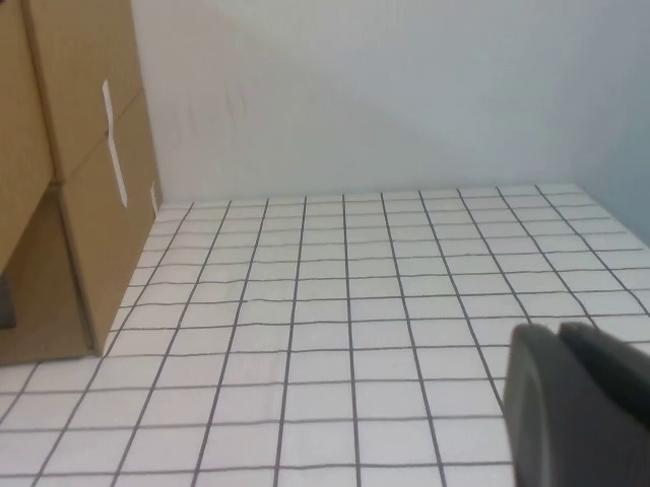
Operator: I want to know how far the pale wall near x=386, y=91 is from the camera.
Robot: 72.4 cm.
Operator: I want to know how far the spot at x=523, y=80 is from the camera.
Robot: 71.7 cm.
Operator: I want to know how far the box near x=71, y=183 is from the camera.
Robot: 43.9 cm.
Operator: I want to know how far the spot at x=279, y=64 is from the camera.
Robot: 71.0 cm.
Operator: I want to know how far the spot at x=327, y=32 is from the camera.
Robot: 69.4 cm.
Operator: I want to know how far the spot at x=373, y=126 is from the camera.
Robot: 74.4 cm.
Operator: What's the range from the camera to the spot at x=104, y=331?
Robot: 49.8 cm.
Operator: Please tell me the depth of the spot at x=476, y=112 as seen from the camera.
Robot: 73.4 cm.
